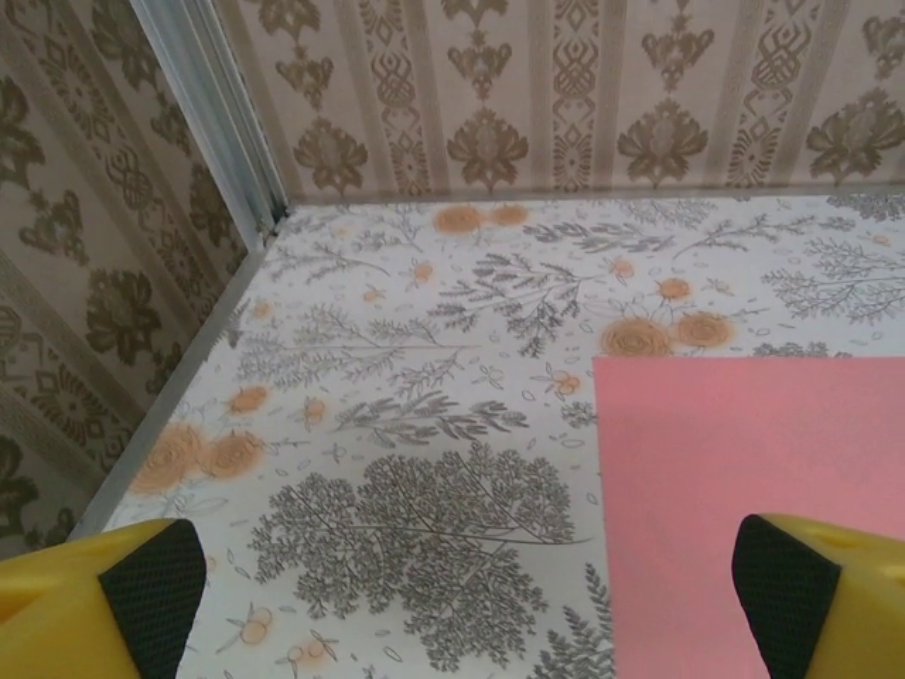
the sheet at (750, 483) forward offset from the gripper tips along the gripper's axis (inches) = 5.4
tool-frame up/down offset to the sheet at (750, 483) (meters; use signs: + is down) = 0.103
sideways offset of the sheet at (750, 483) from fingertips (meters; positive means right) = 0.137
